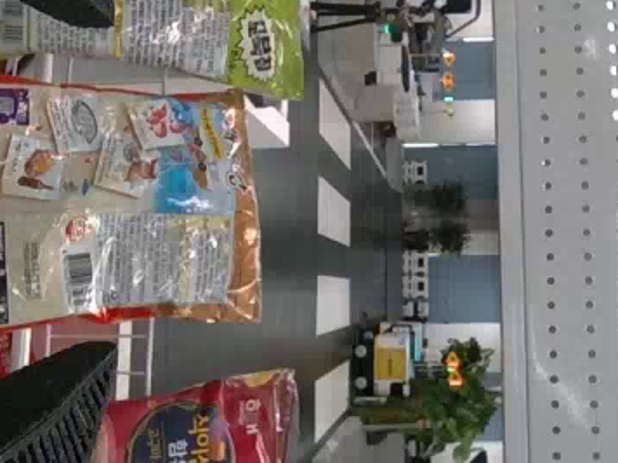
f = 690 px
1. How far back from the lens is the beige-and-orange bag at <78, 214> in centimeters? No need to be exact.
about 43 centimeters
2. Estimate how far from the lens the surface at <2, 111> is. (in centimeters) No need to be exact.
about 42 centimeters
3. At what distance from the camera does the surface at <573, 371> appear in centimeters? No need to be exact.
about 44 centimeters
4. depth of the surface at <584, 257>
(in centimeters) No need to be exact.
about 44 centimeters
